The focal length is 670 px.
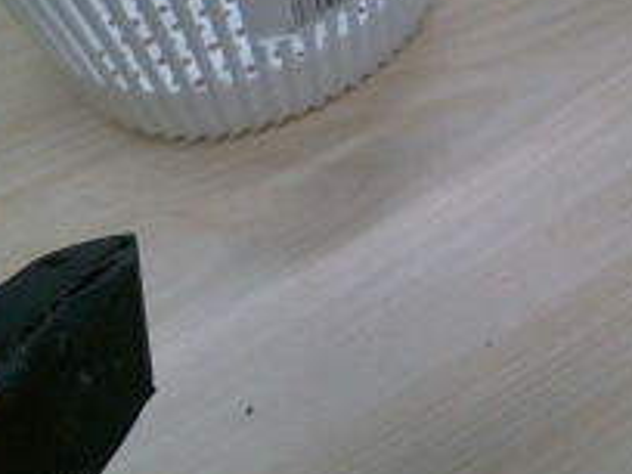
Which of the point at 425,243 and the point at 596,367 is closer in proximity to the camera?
the point at 596,367

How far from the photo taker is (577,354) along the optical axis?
18.8 cm

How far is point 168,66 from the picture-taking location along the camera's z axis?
8.06 inches

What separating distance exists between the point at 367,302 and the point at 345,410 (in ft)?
0.109

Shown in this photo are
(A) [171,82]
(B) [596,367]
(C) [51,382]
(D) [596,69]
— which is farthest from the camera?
(D) [596,69]

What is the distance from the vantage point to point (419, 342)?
19.8 centimetres

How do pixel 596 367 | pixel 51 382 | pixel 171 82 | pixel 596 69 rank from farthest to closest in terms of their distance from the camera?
pixel 596 69 → pixel 171 82 → pixel 596 367 → pixel 51 382

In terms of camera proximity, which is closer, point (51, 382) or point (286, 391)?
point (51, 382)

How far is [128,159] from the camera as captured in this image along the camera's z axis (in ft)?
0.801

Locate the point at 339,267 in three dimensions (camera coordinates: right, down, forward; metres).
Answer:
(0.008, 0.010, 0.213)

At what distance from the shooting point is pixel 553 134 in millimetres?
223

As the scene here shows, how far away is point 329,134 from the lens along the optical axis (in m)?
0.237

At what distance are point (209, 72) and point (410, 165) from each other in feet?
0.233

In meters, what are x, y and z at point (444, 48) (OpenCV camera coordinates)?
(0.049, -0.071, 0.248)

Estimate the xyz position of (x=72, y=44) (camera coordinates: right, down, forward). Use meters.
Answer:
(-0.068, -0.055, 0.203)

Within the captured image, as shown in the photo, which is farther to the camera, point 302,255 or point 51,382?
point 302,255

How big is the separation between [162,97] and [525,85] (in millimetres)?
124

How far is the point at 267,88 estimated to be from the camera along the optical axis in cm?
21.7

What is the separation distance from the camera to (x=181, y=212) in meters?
0.231

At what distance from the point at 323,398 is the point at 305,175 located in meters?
0.076

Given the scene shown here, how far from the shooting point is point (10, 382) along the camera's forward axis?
0.227 ft

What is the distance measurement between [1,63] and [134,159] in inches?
2.95

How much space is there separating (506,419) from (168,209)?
0.128 metres
